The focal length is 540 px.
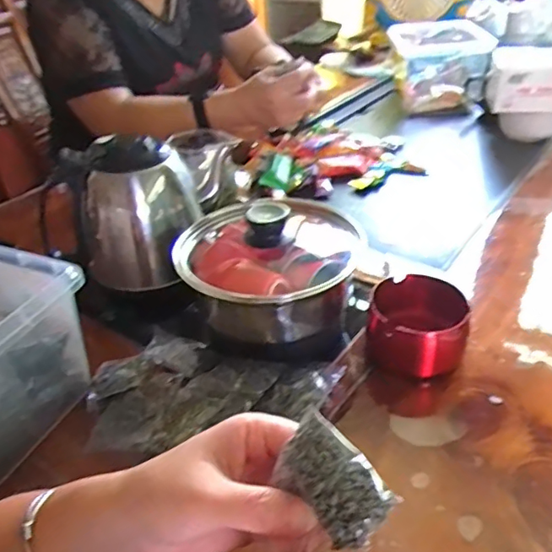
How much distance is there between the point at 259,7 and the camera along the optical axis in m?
2.192

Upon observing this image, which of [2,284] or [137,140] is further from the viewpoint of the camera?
[137,140]

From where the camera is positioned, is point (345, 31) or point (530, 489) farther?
point (345, 31)

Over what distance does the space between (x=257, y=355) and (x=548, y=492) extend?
0.233m

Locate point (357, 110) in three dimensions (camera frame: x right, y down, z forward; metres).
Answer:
(0.157, -0.318, 1.040)

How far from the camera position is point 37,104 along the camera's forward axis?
49.78 inches

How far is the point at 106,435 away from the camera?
41.5cm

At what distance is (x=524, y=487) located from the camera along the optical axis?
36.3 cm

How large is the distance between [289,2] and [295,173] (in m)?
1.649

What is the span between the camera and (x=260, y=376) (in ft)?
1.472

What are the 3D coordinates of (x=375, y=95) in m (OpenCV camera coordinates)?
(0.200, -0.364, 1.089)

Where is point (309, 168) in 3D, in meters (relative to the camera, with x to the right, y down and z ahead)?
(0.049, -0.158, 0.793)

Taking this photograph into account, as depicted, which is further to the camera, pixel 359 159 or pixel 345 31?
pixel 345 31

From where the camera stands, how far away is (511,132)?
0.888 metres

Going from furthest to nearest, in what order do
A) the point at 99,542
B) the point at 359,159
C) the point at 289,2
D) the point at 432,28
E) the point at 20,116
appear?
the point at 289,2, the point at 20,116, the point at 432,28, the point at 359,159, the point at 99,542

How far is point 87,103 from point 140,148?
0.400 m

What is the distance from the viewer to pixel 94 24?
0.875m

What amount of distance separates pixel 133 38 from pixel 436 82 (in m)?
0.559

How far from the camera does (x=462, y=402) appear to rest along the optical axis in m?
0.428

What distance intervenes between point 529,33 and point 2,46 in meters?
1.118

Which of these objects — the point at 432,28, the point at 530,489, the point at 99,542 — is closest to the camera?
the point at 99,542

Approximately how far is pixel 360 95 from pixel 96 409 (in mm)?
864

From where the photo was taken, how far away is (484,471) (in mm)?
376
